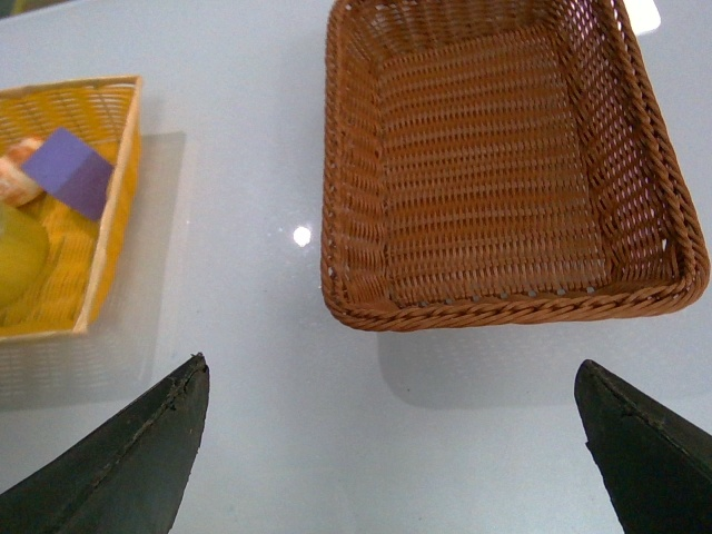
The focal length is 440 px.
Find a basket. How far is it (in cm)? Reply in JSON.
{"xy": [505, 186], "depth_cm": 37.1}
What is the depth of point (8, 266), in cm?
41.3
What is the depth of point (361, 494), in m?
0.317
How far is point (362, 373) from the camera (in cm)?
34.8
